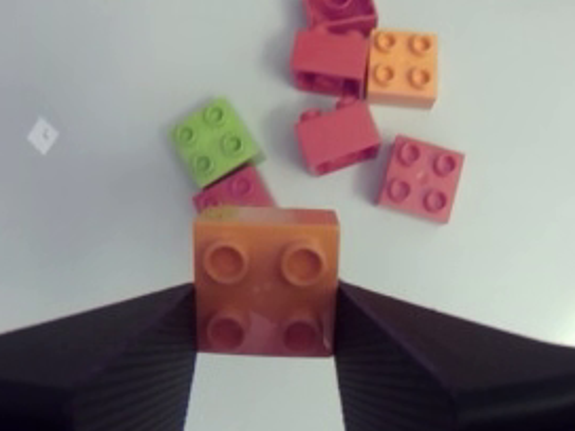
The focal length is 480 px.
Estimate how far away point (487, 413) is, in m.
0.036
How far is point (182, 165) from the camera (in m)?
0.235
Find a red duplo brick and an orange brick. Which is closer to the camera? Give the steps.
Red duplo brick: pixel (339, 132), depth ≈ 19.3 cm
Orange brick: pixel (263, 246), depth ≈ 9.6 cm
Depths: 9.6 < 19.3
Closer: orange brick
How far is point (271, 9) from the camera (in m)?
0.242
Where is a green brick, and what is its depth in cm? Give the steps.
Position in the image: (212, 140)
Edge pixels: (185, 163), (243, 124)
Span in pixels = sqrt((243 - 185)^2 + (163 - 124)^2) = 70 px
Actual span ≈ 3.1 cm
Depth = focal length * actual span / span in pixels = 480 * 3.1 / 70 = 21.3 cm
